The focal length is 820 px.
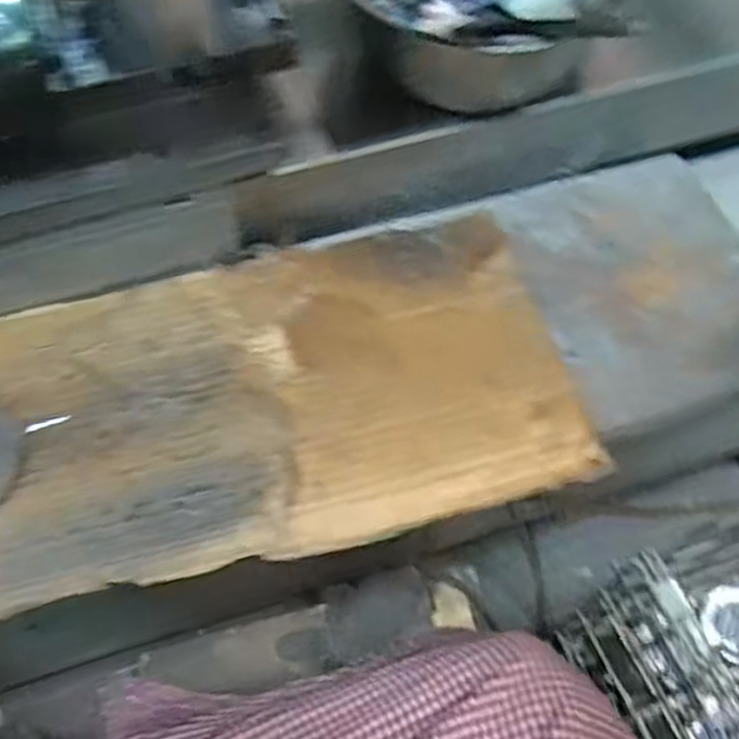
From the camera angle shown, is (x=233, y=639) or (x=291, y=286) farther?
(x=233, y=639)

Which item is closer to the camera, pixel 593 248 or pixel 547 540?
pixel 593 248

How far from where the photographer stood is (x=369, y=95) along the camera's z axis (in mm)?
573

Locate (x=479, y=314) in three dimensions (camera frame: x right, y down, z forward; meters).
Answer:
(0.073, -0.037, 0.545)

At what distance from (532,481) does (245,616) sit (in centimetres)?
71.7

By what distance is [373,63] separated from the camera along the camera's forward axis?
1.848ft

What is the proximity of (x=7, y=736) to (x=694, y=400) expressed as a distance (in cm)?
99.6

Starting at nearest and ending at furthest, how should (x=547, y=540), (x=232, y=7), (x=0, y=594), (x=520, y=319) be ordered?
(x=0, y=594) → (x=232, y=7) → (x=520, y=319) → (x=547, y=540)

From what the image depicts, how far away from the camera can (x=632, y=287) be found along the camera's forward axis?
568mm

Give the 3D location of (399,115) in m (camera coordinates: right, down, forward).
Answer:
(0.021, -0.181, 0.582)

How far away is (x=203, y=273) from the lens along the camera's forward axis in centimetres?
56.3

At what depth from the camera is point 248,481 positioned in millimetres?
480

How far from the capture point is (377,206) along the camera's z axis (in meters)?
0.617

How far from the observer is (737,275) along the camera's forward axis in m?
0.567

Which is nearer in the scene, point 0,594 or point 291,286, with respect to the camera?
point 0,594

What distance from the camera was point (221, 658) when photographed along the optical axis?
1087 millimetres

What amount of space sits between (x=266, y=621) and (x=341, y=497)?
0.677 meters

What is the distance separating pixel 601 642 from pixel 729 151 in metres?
0.609

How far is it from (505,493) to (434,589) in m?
0.714

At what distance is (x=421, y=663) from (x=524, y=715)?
9.4 cm

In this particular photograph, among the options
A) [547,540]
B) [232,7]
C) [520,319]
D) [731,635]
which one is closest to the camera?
[232,7]

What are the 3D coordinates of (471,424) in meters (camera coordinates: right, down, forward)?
(0.062, 0.033, 0.497)

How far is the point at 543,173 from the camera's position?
62.8cm
